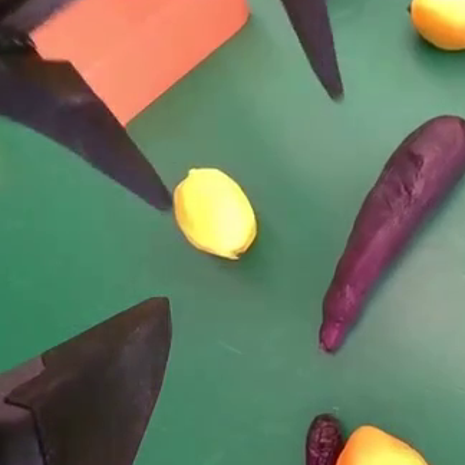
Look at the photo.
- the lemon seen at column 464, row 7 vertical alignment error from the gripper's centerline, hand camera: 9 centimetres up
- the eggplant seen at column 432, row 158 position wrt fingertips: 7 centimetres right; 0 centimetres up; 18 centimetres forward
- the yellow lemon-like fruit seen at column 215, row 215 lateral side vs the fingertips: Left
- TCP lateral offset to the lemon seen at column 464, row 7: 10 centimetres right
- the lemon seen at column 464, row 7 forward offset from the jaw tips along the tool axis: 24 centimetres
